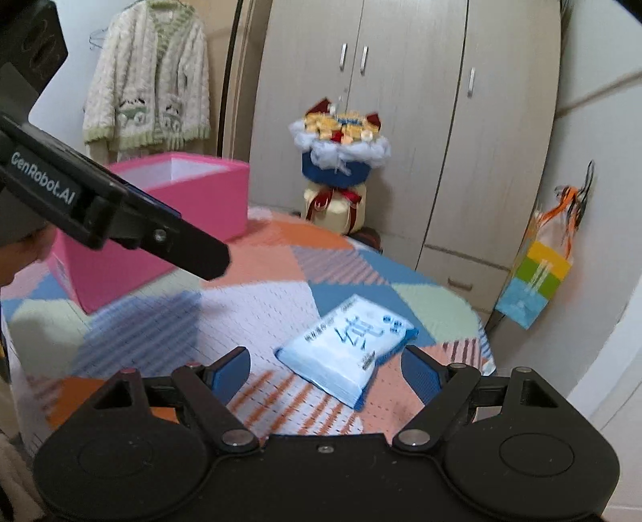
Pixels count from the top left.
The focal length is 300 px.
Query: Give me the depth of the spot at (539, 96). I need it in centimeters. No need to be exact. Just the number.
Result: 63
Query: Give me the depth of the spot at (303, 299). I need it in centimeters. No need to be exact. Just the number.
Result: 33
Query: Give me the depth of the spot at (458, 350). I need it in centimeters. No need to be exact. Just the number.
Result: 30
